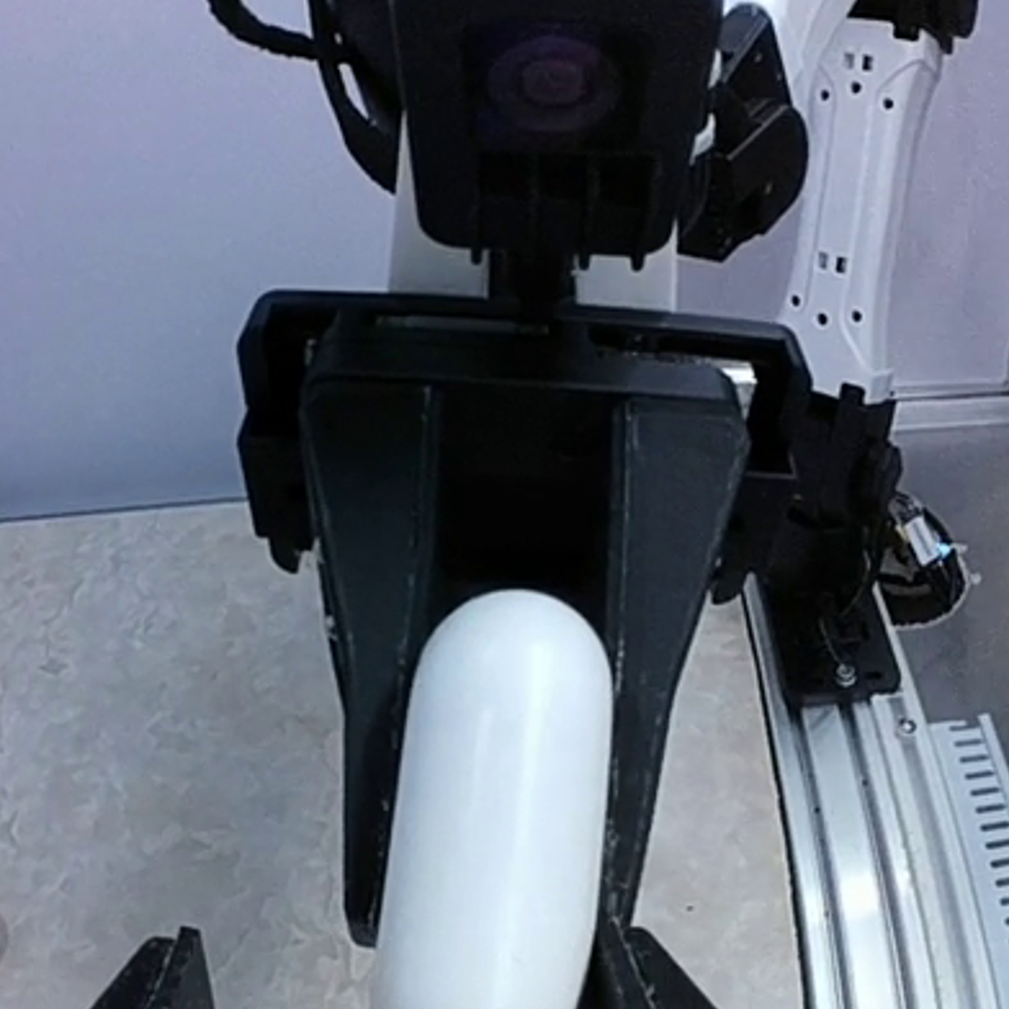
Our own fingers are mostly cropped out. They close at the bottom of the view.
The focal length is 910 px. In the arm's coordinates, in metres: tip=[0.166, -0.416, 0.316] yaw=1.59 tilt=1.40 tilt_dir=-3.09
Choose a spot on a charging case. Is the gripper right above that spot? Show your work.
Charging case: pixel (490, 881)
Going straight down, the gripper lands at: (394, 973)
Gap right in the image ≈ 0.012 m
Gap up in the image ≈ 0.003 m
Image right, in the arm's axes = (cos(yaw), sin(yaw)) = (cos(1.59), sin(1.59)) = (-0.019, 1.000)
Image up, in the arm's axes = (-sin(yaw), cos(yaw)) = (-1.000, -0.019)
Move = gap right × image right + gap up × image up = 0.012 × (-0.019, 1.000) + 0.003 × (-1.000, -0.019) = (-0.003, 0.012) m
New position = tip + move = (0.166, -0.416) + (-0.003, 0.012) = (0.163, -0.404) m
Length of the move = √((-0.003)² + 0.012²) = 0.012 m
Lined up (within 0.02 m)? 0.012 < 0.02, so yes
